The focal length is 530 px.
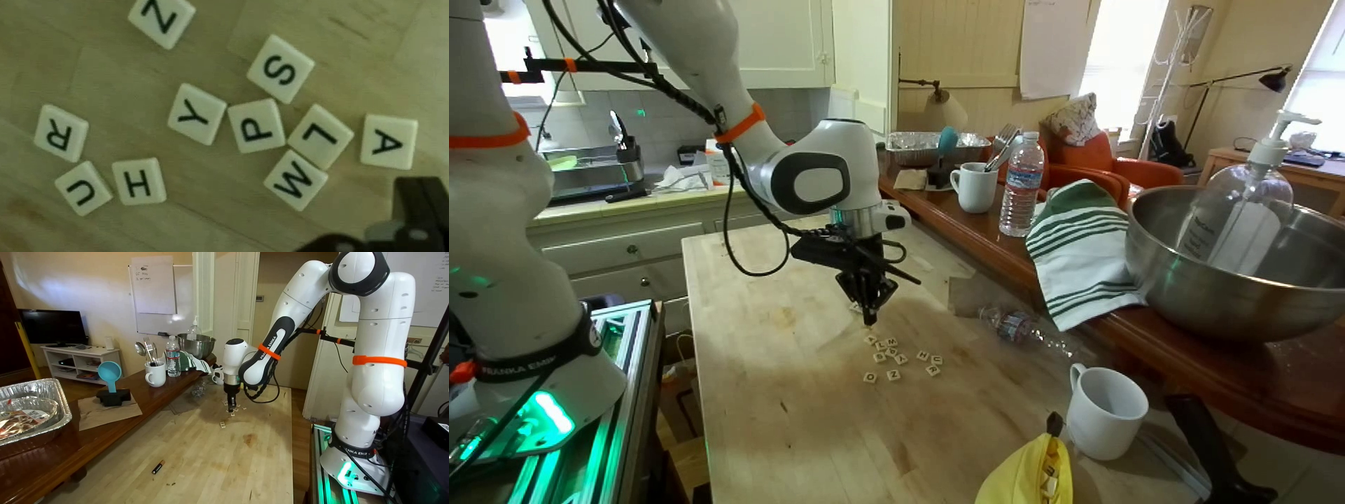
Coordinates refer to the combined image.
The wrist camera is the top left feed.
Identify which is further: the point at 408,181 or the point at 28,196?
the point at 28,196

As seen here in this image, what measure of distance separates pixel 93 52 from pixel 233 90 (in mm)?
57

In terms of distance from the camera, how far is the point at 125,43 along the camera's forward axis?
0.211m

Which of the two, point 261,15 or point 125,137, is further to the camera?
point 125,137

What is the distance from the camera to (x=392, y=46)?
178 mm

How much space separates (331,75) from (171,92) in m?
0.063

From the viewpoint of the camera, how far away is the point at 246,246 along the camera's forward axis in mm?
218

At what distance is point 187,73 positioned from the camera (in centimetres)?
20.6

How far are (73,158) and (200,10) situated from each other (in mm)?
82

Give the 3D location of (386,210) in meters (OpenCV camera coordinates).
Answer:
(0.062, 0.033, 0.194)

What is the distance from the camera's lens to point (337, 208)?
20.0cm

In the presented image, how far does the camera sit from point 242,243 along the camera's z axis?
21.8 cm

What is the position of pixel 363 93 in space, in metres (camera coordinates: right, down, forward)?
(0.050, -0.012, 0.186)

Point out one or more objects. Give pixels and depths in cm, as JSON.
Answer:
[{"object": "loose blocks", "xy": [256, 125], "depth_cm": 19.8}, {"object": "block", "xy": [388, 141], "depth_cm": 18.4}]

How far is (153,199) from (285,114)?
6.6cm

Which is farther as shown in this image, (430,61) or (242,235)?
(242,235)

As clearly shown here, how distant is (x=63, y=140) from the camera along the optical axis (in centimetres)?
22.7

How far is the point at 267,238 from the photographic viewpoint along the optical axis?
0.214m
